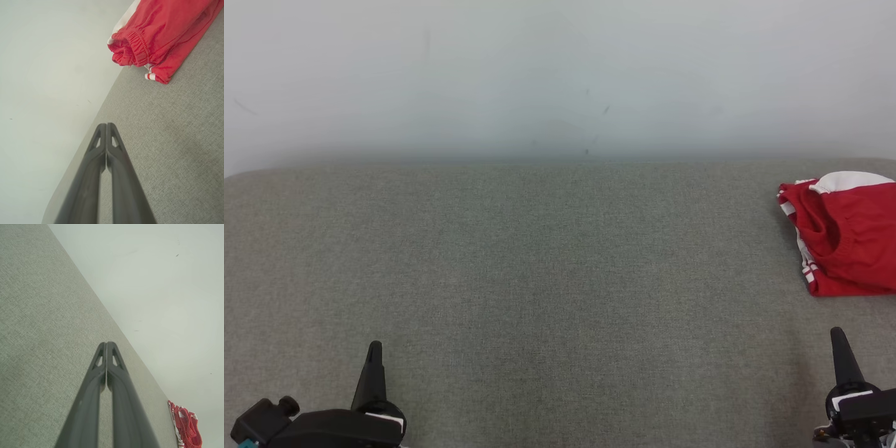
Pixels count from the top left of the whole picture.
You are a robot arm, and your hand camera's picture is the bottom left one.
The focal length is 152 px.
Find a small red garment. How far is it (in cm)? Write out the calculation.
Pixel: (186, 426)
Edges: (175, 426), (198, 420)
Size in the image = √((198 − 175)² + (426 − 420)²) = 24 px
Real size ≈ 8.3 cm
Depth = focal length × real size / size in the image = 152 × 8.3 / 24 = 52.6 cm
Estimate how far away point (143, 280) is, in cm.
53.8
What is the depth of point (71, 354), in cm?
22.8
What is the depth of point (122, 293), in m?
0.571
